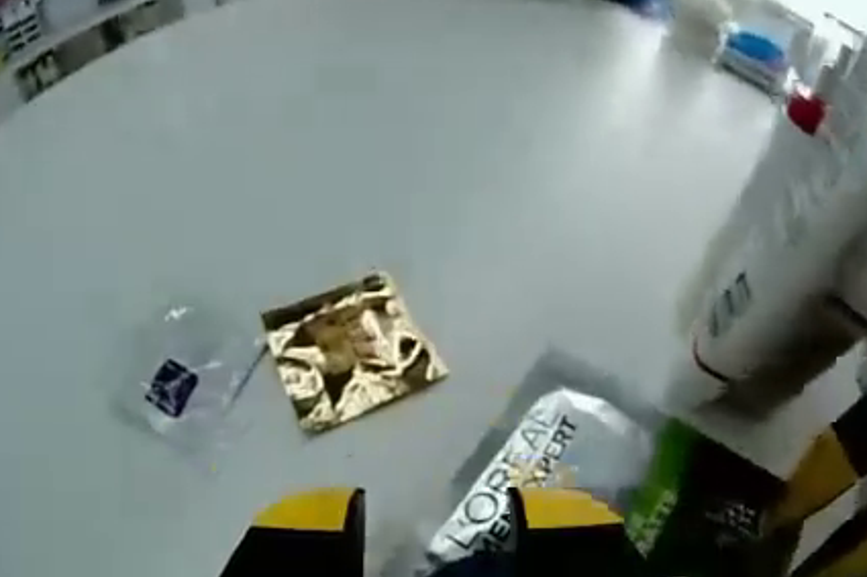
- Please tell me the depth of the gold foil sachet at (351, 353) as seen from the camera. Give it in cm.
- 18.2 centimetres.
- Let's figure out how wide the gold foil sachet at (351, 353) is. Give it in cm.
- Somewhere near 6.3 centimetres.
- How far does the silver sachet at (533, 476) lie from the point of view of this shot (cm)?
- I'd estimate 14.6 centimetres.
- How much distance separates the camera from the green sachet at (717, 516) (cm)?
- Close to 12.7 centimetres.
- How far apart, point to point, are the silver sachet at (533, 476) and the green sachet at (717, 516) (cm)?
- It comes to 8.2 centimetres.
